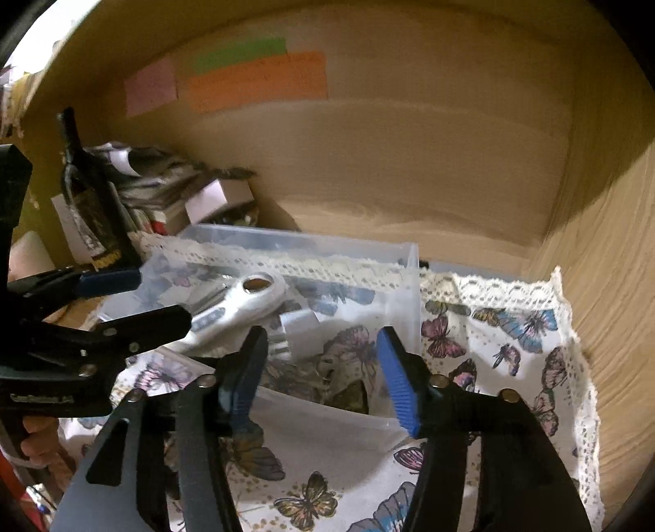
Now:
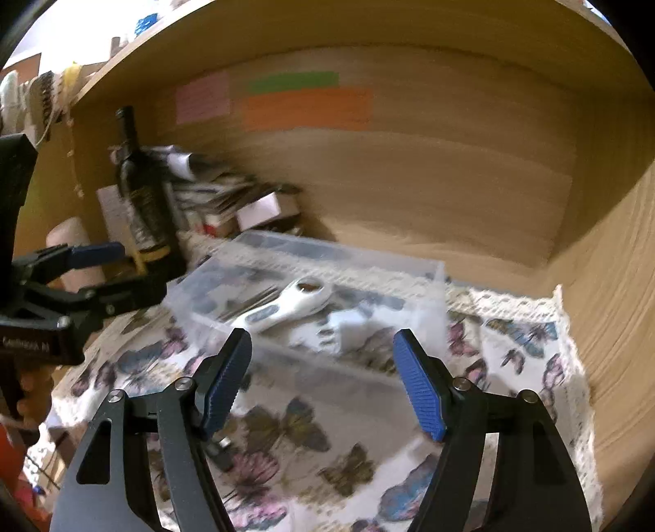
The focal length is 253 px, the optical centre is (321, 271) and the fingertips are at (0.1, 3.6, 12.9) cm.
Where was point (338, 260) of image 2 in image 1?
[296, 249]
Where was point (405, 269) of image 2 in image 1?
[373, 255]
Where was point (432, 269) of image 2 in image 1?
[405, 254]
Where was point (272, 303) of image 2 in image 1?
[219, 306]
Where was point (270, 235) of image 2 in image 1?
[219, 227]
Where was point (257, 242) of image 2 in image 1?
[206, 237]
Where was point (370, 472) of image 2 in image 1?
[332, 505]
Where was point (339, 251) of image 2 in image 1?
[296, 240]
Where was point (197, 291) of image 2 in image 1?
[147, 295]
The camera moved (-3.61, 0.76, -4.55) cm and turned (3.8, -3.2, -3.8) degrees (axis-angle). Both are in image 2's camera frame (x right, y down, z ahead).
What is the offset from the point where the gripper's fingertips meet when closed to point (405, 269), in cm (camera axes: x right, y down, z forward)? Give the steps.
Same point in image 1: (373, 255)
Lens distortion: too large to triangulate
Depth: about 28.8 cm
Right of the camera: about 9.9 cm
Down from the camera: about -0.2 cm
Offset = (right, down, depth) - fingertips = (9.9, -0.2, 28.8) - (0.1, 3.6, 12.9) = (9.8, -3.8, 15.9) cm
Would the fingertips close on that exact spot? no
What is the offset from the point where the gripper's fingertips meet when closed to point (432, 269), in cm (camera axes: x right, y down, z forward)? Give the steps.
Same point in image 1: (405, 254)
Lens distortion: too large to triangulate
Depth: about 26.8 cm
Right of the camera: about 12.7 cm
Down from the camera: about -0.2 cm
Offset = (right, down, depth) - fingertips = (12.7, -0.2, 26.8) - (0.1, 3.6, 12.9) = (12.6, -3.8, 13.9) cm
Would the fingertips close on that exact spot? no
